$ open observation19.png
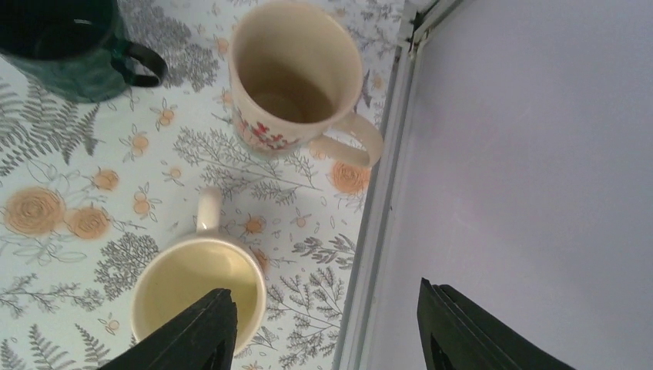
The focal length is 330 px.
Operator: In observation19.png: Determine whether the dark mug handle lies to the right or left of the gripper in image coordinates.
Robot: left
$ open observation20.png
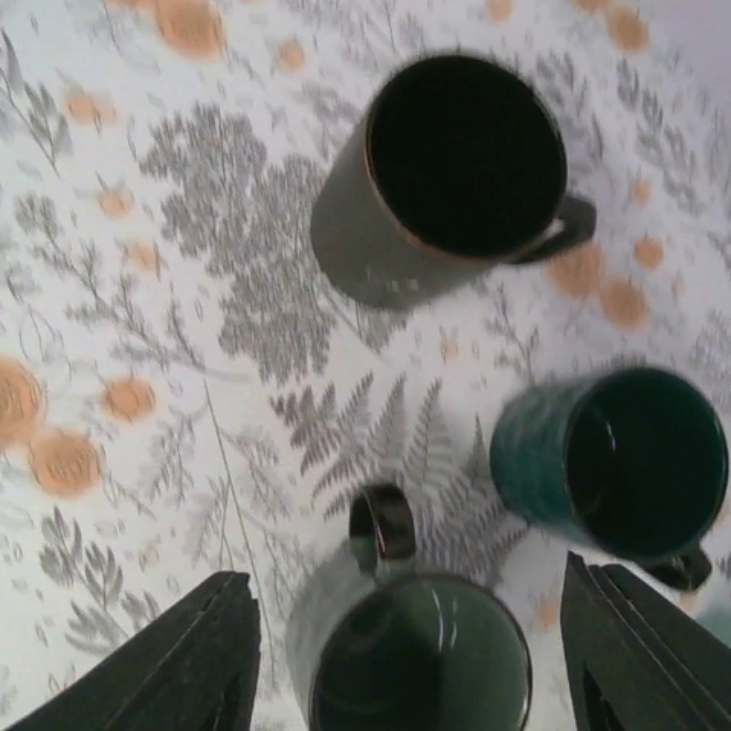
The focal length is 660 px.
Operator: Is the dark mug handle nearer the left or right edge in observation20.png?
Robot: right
